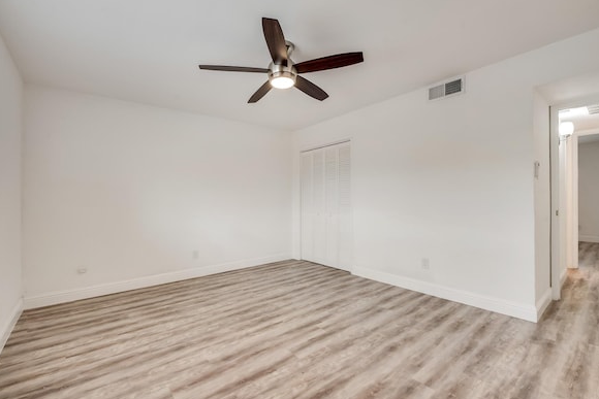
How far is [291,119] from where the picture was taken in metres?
4.66

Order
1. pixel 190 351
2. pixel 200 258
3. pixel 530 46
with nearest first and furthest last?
pixel 190 351
pixel 530 46
pixel 200 258

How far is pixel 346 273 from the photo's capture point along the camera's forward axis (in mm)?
4388

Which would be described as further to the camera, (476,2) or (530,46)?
(530,46)

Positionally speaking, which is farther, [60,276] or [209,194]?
[209,194]

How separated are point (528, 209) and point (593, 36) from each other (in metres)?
1.54

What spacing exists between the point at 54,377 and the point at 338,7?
3291 mm

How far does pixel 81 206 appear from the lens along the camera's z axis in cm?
335

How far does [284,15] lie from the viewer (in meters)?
2.06

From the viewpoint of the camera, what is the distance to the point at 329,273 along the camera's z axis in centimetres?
441

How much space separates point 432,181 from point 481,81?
1.18m

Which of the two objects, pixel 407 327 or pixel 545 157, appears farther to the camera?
pixel 545 157

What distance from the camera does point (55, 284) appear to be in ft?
10.4

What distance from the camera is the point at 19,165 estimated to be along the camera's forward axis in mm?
2858

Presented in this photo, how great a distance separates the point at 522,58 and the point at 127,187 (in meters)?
4.77

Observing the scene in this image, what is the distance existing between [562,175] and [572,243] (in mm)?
1147

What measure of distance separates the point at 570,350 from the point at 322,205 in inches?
135

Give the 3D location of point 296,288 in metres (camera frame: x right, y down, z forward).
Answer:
(-0.04, 1.20, 3.72)

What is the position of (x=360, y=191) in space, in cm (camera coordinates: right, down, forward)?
(94, -13, 426)

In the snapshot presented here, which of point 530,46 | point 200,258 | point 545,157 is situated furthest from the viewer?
point 200,258

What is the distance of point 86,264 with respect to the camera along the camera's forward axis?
336 centimetres

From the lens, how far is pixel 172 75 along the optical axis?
9.83 feet

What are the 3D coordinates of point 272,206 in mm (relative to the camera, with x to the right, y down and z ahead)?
(-534, 136, 5222)
